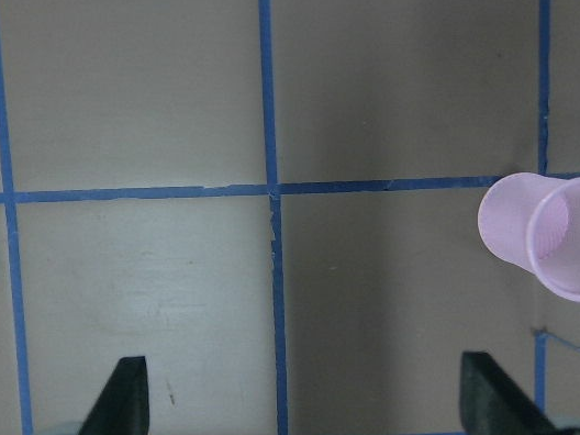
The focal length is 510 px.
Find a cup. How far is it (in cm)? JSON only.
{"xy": [533, 226], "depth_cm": 36.9}
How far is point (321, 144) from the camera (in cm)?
45.7
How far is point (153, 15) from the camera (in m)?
0.45
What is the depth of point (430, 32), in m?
0.45
